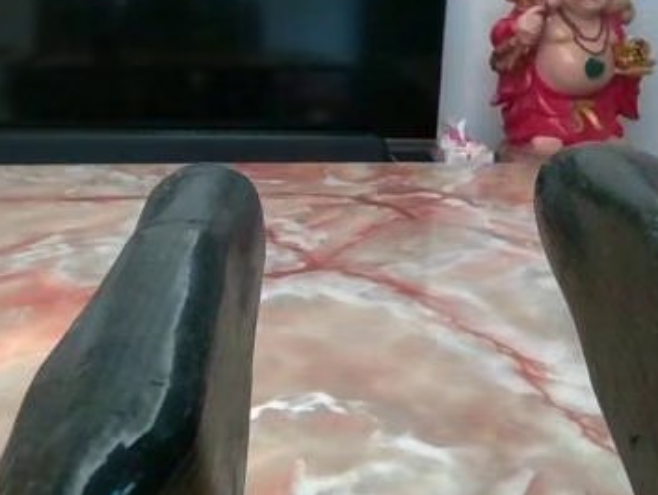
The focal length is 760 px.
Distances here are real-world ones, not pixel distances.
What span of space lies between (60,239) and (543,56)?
1.043 m

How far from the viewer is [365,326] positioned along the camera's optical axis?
0.478 metres

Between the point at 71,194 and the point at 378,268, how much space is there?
337 millimetres

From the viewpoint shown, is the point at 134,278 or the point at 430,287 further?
the point at 430,287

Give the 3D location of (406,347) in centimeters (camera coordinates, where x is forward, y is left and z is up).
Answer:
(45.3, -4.5, -5.8)

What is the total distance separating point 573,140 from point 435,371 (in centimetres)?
107.0

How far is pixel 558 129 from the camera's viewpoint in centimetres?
140.4

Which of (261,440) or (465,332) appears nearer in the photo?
(261,440)

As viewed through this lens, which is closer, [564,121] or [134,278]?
[134,278]

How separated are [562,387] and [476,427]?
6.8 cm

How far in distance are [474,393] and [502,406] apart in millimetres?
17

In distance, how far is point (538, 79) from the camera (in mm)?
1397

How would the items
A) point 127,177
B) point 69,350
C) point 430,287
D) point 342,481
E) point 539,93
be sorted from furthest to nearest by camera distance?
point 539,93 > point 127,177 > point 430,287 > point 342,481 > point 69,350

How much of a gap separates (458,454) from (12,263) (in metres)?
0.366

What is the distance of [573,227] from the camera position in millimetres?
92

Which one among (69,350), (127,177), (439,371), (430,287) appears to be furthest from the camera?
(127,177)

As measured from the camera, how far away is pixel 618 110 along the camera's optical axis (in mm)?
1457

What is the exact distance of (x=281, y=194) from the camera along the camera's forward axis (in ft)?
2.457

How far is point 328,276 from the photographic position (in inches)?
21.65

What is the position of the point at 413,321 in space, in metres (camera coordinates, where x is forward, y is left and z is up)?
(0.486, -0.053, -0.046)

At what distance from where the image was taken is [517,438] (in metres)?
0.370

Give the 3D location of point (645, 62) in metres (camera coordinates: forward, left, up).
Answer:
(1.406, -0.593, 0.347)

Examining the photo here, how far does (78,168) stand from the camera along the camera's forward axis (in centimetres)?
84.1
